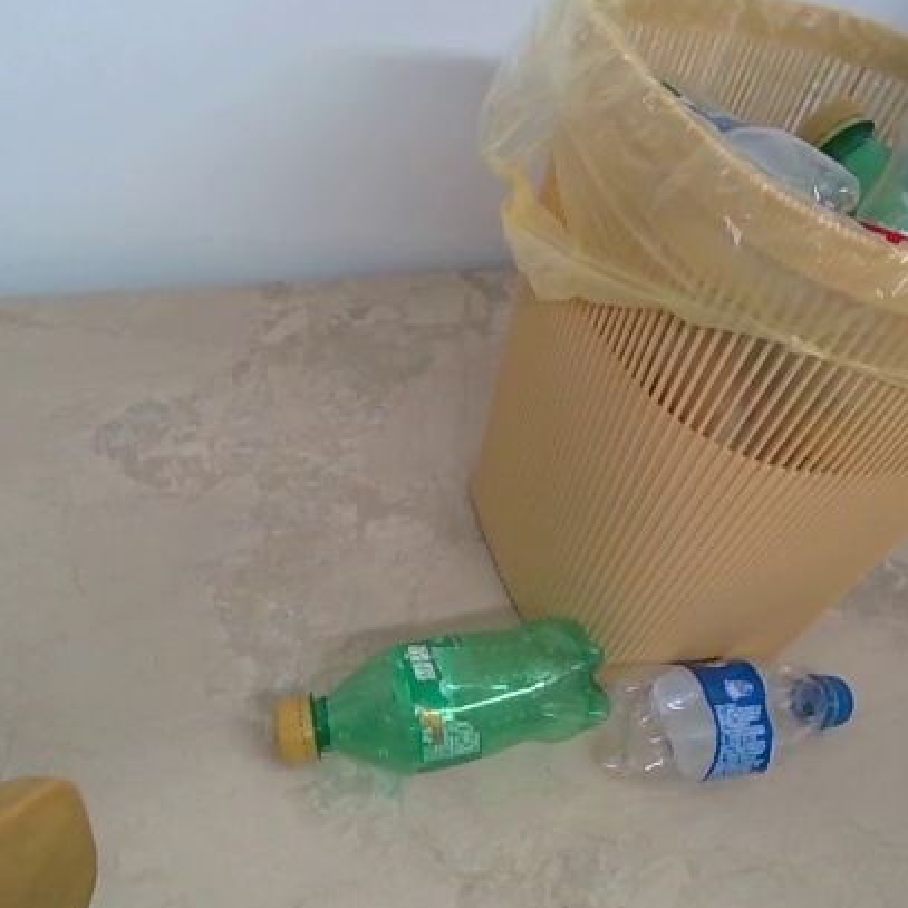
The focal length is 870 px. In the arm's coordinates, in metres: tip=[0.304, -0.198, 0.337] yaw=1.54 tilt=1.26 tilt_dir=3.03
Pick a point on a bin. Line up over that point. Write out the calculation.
Bin: pixel (748, 389)
Where the gripper would land: below the picture
Gap right in the picture ≈ 0.112 m
Gap up in the picture ≈ 0.216 m
Picture right, in the arm's axes = (cos(yaw), sin(yaw)) = (cos(1.54), sin(1.54)) = (0.031, 1.000)
Picture up, in the arm's axes = (-sin(yaw), cos(yaw)) = (-1.000, 0.031)
Move = gap right · picture right + gap up · picture up = 0.112 · (0.031, 1.000) + 0.216 · (-1.000, 0.031) = (-0.213, 0.119) m
New position = tip + move = (0.304, -0.198) + (-0.213, 0.119) = (0.091, -0.079) m
Length of the move = √((-0.213)² + 0.119²) = 0.244 m
Already lined up (within 0.02 m)? 0.244 ≥ 0.02, so no
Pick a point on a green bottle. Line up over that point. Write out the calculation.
Green bottle: pixel (445, 701)
Where the gripper would land: below the picture
Gap right in the picture ≈ 0.041 m
Gap up in the picture ≈ 0.177 m
Picture right, in the arm's axes = (cos(yaw), sin(yaw)) = (cos(1.54), sin(1.54)) = (0.031, 1.000)
Picture up, in the arm's axes = (-sin(yaw), cos(yaw)) = (-1.000, 0.031)
Move = gap right · picture right + gap up · picture up = 0.041 · (0.031, 1.000) + 0.177 · (-1.000, 0.031) = (-0.176, 0.046) m
New position = tip + move = (0.304, -0.198) + (-0.176, 0.046) = (0.128, -0.152) m
Length of the move = √((-0.176)² + 0.046²) = 0.182 m
Already lined up (within 0.02 m)? 0.182 ≥ 0.02, so no
